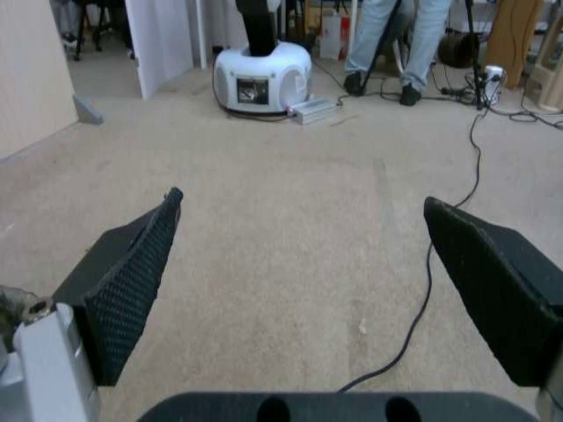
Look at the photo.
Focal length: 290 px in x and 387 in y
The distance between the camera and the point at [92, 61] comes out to 7.9 ft.
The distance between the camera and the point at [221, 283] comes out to 2.3 ft.
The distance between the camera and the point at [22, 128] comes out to 3.9 ft.
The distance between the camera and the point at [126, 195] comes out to 3.2 ft.
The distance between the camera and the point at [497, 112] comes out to 5.0 ft.
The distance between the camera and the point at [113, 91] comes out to 5.9 ft.
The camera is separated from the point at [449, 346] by 1.9 ft.
